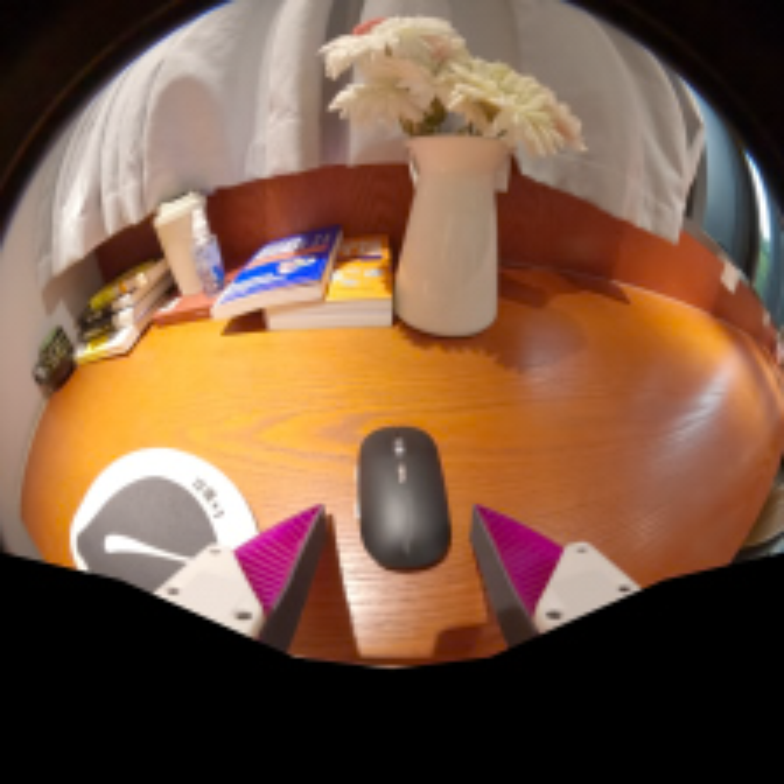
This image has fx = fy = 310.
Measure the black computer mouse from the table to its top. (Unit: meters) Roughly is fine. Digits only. 0.03
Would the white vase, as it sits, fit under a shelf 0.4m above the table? Yes.
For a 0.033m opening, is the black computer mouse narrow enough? No.
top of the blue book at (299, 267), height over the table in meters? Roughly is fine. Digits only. 0.06
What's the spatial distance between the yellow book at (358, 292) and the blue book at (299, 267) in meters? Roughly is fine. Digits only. 0.09
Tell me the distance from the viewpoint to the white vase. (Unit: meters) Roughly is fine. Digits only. 0.29
